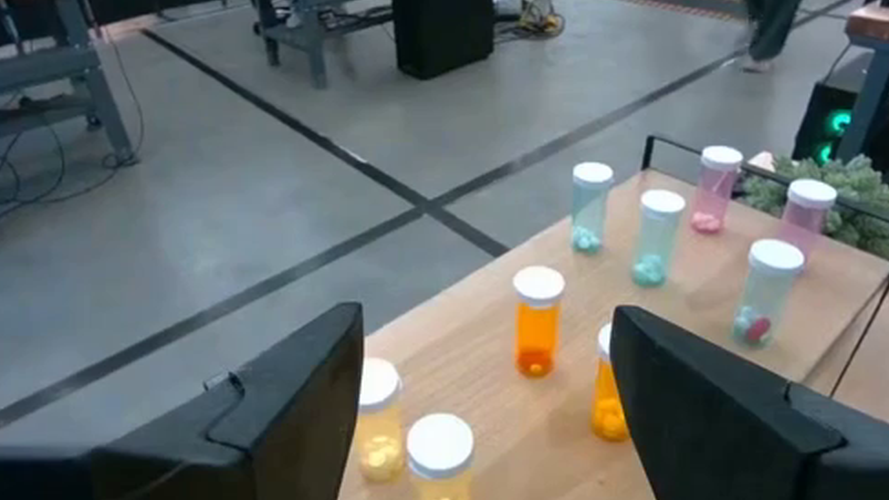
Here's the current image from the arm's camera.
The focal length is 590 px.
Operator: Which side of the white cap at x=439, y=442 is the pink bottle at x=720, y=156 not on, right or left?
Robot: left
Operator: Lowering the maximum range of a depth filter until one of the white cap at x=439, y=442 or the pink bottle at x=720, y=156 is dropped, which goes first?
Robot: the pink bottle
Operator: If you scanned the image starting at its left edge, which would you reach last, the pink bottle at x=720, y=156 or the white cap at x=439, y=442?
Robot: the pink bottle
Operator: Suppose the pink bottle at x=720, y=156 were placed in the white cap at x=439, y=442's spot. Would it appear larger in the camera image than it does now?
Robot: yes
